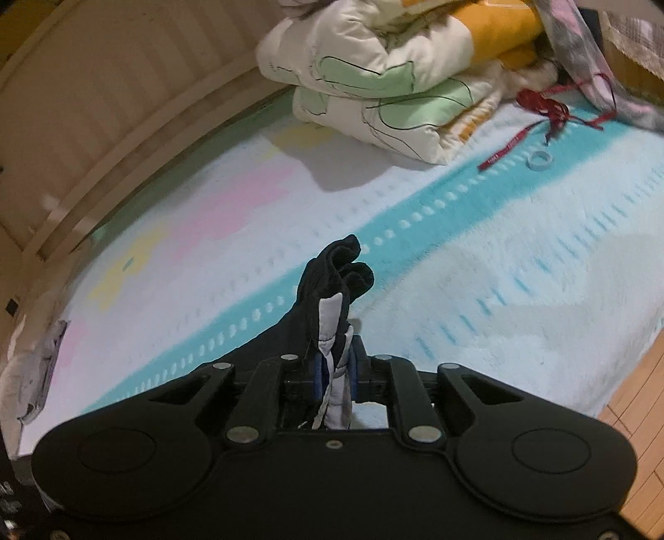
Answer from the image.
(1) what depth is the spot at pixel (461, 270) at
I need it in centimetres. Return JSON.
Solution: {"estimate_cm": 27.8}
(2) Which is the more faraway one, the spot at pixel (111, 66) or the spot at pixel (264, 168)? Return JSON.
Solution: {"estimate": "spot at pixel (111, 66)"}
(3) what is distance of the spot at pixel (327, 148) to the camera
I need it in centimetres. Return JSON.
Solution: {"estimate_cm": 57.3}
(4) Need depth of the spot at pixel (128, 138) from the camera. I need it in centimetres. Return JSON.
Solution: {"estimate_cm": 99.0}
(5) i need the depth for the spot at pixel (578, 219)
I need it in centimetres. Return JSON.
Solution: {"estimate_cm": 24.8}
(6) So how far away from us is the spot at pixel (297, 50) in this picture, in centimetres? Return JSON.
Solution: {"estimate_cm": 39.9}
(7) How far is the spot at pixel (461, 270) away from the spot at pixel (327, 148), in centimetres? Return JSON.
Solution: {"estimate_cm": 40.7}
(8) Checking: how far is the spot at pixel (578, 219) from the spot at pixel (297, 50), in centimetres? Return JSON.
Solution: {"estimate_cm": 46.3}
